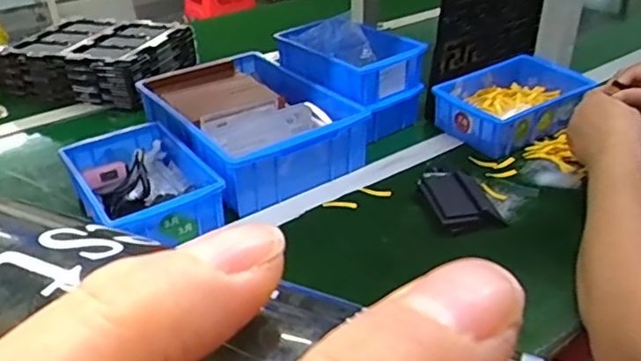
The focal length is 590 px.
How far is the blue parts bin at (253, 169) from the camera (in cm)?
83.9
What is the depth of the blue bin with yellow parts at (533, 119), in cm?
92.1
